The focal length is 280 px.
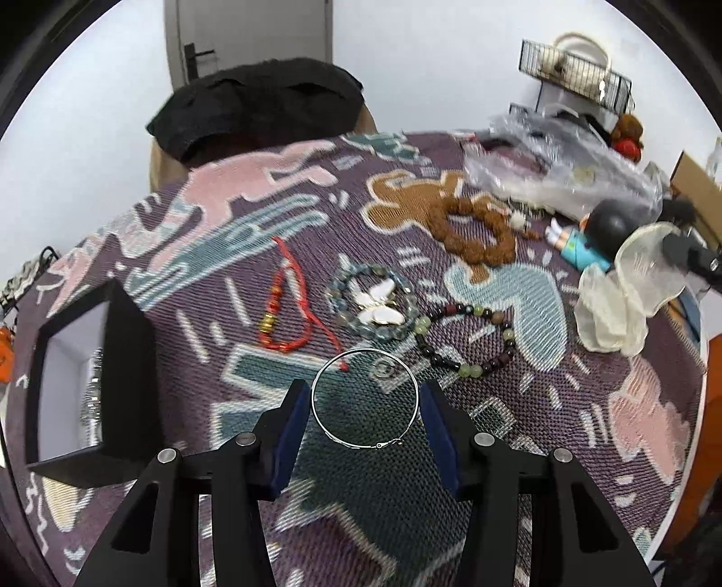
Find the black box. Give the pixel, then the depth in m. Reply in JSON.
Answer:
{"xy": [127, 361], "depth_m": 0.118}

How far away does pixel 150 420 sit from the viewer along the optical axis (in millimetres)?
121

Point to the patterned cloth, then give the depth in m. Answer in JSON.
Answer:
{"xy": [573, 429], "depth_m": 0.132}

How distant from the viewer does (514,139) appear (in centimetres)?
27.8

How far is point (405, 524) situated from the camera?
4.31 inches

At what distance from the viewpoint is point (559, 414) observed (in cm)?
14.0

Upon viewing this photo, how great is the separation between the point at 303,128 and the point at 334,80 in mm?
153

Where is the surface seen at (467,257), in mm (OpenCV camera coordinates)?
(86, -46, 214)

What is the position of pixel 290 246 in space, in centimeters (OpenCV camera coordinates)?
(-6.2, -5.8, 22.7)

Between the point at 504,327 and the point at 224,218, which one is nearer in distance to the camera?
the point at 504,327

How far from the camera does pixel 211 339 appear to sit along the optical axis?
6.76 inches

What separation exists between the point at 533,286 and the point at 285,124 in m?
0.535

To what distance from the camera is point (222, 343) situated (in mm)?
170

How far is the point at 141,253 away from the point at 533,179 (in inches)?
18.66

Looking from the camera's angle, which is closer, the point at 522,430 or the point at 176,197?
the point at 522,430

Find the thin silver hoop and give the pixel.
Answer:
(366,400)

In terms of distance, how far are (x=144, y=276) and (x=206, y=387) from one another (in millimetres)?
155

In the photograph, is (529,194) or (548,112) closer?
(529,194)

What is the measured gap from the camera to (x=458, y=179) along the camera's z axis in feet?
1.022

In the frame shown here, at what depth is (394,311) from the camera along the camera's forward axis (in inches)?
6.98
